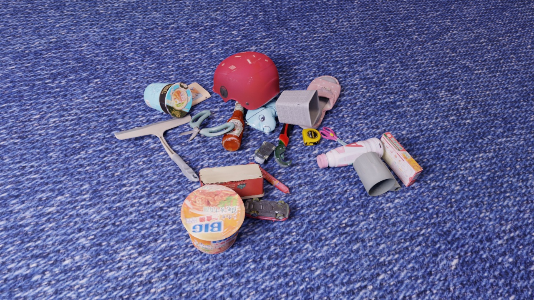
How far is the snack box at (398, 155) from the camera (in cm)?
114.3
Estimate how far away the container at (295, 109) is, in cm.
119.0
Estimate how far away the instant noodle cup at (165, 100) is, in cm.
119.2
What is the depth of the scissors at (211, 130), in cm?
115.1
